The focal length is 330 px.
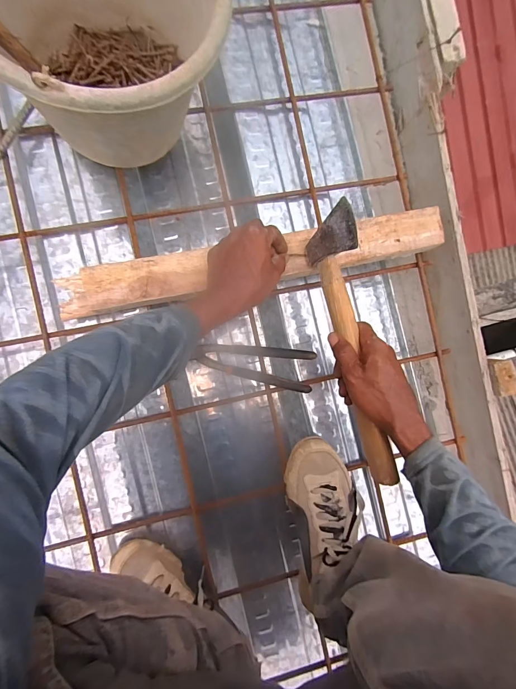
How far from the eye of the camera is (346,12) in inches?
24.94

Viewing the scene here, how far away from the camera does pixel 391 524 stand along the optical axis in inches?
21.54

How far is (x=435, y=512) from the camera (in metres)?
0.347

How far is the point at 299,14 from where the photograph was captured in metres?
0.638

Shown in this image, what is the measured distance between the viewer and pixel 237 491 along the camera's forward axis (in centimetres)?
57.6

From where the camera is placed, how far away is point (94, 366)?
265mm

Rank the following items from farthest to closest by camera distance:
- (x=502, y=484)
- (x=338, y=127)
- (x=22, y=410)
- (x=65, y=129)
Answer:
(x=338, y=127) → (x=502, y=484) → (x=65, y=129) → (x=22, y=410)

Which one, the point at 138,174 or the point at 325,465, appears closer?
the point at 325,465

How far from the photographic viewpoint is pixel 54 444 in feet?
0.760

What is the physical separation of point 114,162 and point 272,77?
0.999 feet

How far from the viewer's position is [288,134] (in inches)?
22.29

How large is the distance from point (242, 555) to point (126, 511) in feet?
0.703

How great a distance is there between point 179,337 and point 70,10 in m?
0.473

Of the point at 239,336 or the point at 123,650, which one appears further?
the point at 239,336

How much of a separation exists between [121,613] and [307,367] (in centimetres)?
37.9

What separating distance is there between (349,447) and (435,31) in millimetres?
667

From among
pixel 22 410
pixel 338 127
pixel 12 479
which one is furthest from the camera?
pixel 338 127

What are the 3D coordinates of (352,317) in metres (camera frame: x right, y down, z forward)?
(0.122, -0.034, 0.430)

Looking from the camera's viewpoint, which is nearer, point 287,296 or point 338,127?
point 287,296

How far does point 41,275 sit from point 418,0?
74.8 cm

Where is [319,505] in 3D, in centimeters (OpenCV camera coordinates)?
(8.7, 22.6, 47.1)

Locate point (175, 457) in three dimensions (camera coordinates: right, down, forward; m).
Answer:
(-0.126, 0.172, 0.511)

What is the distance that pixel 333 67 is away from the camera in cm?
62.0
